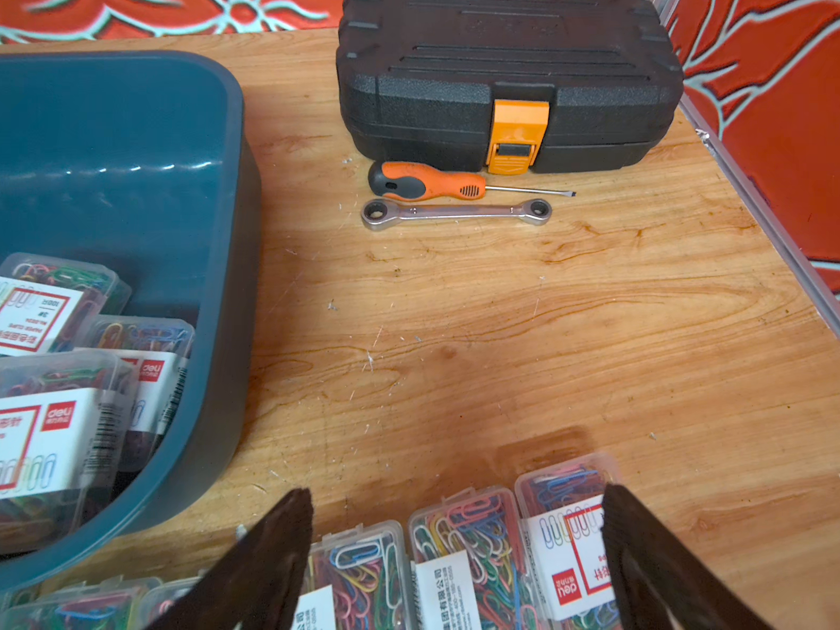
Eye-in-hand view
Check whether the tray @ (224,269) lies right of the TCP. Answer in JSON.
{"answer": false}
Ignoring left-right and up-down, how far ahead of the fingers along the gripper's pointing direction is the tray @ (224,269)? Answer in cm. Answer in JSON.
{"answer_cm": 7.7}
